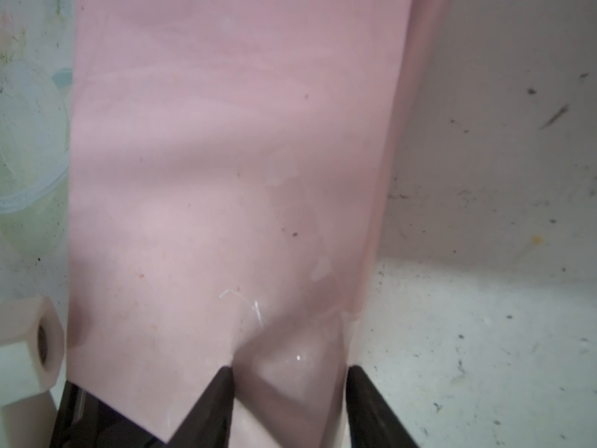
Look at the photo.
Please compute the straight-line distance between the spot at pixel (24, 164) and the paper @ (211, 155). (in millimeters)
329 mm

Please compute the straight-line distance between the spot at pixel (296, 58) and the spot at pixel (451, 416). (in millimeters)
177 mm

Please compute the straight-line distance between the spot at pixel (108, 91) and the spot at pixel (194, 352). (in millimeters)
102 mm

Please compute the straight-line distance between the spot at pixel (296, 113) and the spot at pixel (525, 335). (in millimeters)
145 mm

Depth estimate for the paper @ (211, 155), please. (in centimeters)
8.5 cm

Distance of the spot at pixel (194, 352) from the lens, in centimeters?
9.2 cm

